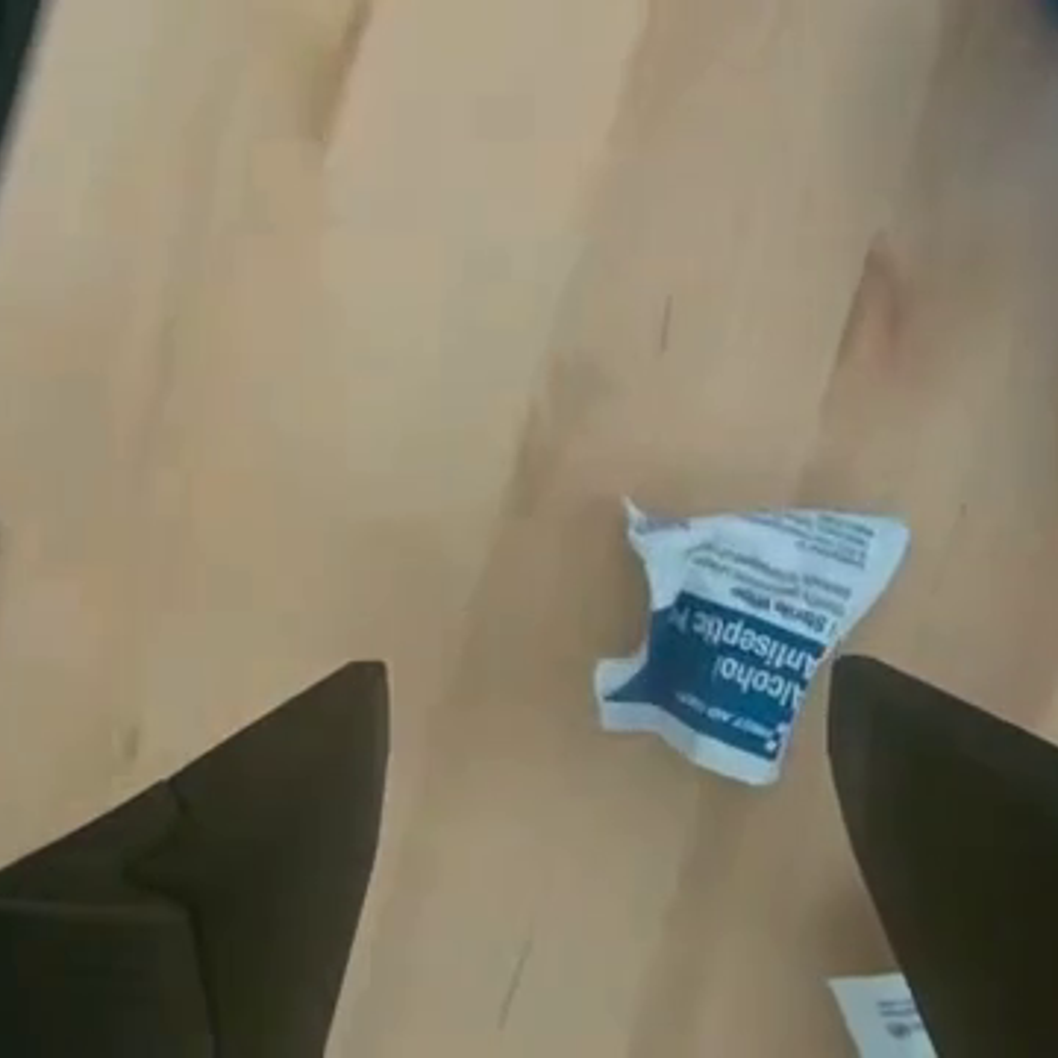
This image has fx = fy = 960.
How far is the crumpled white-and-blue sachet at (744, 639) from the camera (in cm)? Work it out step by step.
Real size: about 4.3 cm
Edges: (719, 774), (769, 508)
Size in the image = sqrt((769 - 719)^2 + (774 - 508)^2) = 271 px
Distance = focal length * real size / size in the image = 960 * 4.3 / 271 = 15.2 cm
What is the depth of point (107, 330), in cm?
17.0
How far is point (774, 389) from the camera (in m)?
0.157
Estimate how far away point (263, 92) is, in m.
0.168
